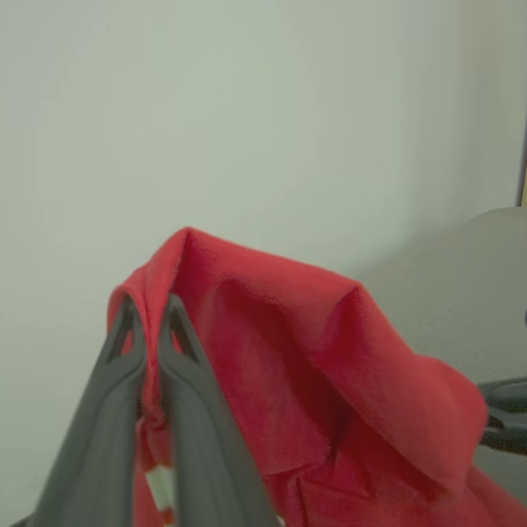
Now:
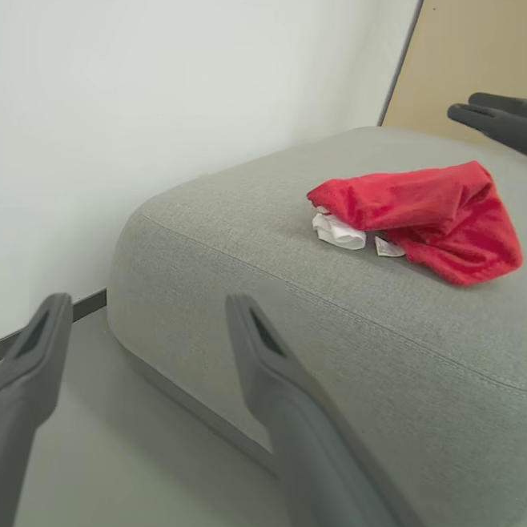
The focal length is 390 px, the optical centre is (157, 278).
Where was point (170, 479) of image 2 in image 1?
out of view
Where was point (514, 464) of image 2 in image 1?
out of view
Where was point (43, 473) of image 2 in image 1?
out of view
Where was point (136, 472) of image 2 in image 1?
out of view
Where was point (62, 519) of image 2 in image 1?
out of view
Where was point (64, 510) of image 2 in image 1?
out of view
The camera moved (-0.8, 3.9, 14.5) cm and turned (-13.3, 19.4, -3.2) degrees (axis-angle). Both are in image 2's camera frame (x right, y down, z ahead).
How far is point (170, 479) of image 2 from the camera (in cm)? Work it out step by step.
Match in image 1: out of view, so can't triangulate
Estimated depth ≈ 59.7 cm
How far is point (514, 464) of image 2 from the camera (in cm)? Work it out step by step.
Match in image 1: out of view, so can't triangulate
Estimated depth ≈ 33.3 cm
